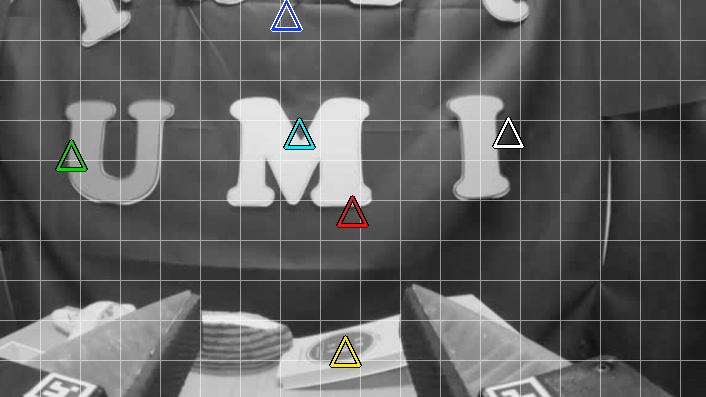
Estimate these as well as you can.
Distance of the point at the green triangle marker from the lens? 841 mm
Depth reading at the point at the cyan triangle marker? 914 mm
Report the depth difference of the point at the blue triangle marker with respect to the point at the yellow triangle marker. 185 mm
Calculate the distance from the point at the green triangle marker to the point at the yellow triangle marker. 863 mm
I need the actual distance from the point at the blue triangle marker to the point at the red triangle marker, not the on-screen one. 588 mm
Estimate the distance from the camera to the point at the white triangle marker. 940 mm
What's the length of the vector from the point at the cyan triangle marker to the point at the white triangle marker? 528 mm
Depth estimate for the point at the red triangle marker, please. 931 mm
